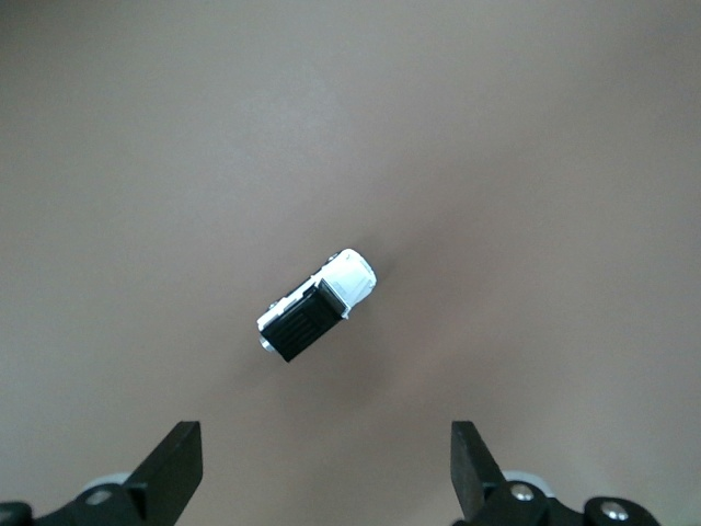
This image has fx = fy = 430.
Could you work out the distance between the toy at <315, 304> and the point at <297, 409>? Give it in metres. Number only. -> 0.144
Give me the range from the camera to the point at <611, 421>. Give it in metres. Number only. -> 0.518
Distance of the toy at <315, 304> from the lens? Give it in metres. Number only. -> 0.409
Tell me the distance from the viewpoint to the point at <137, 491>. Give it in metres. Number only. -> 0.113
What's the length of the vector from the point at <104, 421> to the point at <112, 146>? Give it in metres. Number only. -> 0.291
